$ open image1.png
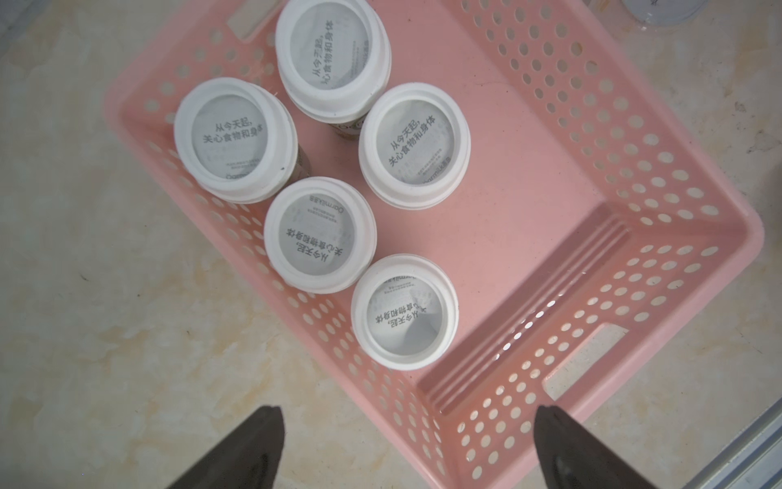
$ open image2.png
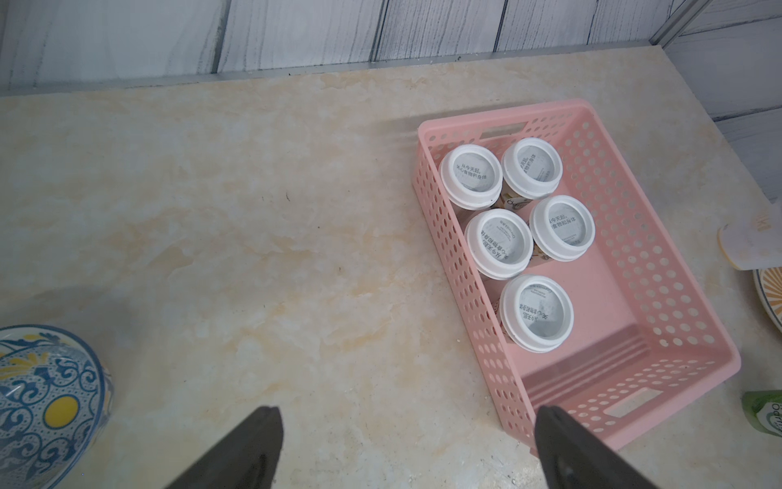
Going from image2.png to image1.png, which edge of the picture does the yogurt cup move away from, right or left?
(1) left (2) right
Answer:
2
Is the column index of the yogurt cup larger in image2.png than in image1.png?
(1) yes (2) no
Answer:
1
